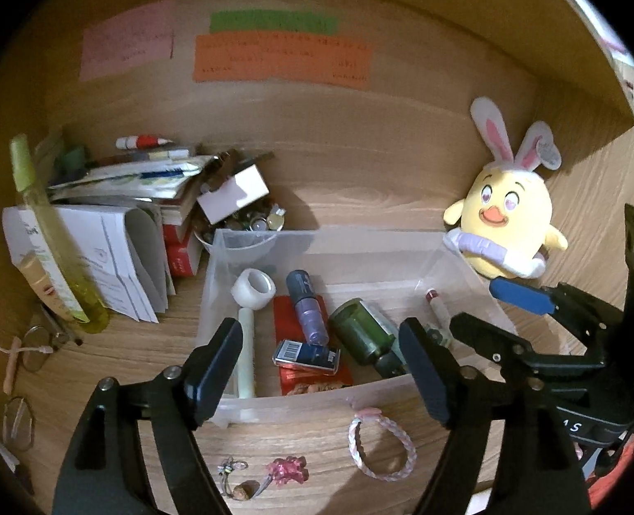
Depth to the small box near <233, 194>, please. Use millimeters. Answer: That's 246 mm.
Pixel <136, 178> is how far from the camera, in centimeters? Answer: It's about 17.7 cm away.
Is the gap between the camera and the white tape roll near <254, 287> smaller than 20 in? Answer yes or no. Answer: yes
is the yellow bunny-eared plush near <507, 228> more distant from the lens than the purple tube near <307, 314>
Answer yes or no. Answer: yes
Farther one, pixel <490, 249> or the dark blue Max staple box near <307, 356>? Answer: Pixel <490, 249> is farther.
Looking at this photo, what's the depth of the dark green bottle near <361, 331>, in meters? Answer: Approximately 0.203 m.
